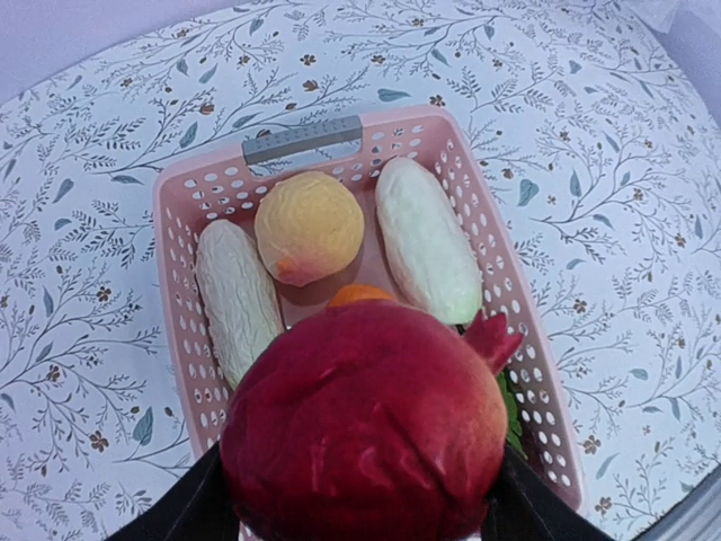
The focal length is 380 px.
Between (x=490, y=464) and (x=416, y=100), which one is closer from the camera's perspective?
(x=490, y=464)

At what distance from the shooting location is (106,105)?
34.2 centimetres

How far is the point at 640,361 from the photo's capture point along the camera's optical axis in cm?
28.5

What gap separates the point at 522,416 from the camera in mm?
233

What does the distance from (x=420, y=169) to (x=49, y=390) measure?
1.208 ft

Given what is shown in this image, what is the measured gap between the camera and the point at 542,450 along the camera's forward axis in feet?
0.694

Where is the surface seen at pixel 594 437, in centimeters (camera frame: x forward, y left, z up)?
(26.4, -20.3, -14.7)

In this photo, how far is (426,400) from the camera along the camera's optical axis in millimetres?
67

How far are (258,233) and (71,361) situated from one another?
8.41 inches

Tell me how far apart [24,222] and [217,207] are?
0.826 feet

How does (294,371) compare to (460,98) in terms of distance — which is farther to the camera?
(460,98)

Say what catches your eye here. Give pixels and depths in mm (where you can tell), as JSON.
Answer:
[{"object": "orange", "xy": [361, 295]}, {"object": "yellow-orange fruit", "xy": [309, 225], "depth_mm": 231}, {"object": "pink basket", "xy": [180, 225], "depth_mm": 250}, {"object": "big red round toy fruit", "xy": [366, 417], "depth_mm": 65}]

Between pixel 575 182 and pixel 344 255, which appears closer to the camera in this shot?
pixel 344 255

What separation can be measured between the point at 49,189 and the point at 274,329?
1.007 feet

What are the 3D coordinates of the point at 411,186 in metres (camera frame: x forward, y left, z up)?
(0.261, -0.038, 0.055)

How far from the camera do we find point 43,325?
10.65 inches

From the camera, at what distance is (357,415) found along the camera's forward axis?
0.065m

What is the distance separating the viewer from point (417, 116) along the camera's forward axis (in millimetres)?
249
